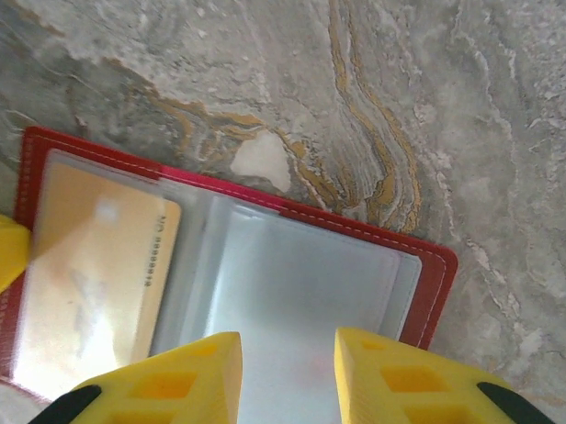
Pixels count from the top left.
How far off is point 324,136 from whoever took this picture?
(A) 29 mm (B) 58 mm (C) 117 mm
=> C
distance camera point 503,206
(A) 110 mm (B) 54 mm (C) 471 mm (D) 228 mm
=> A
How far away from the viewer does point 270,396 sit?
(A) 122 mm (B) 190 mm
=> A
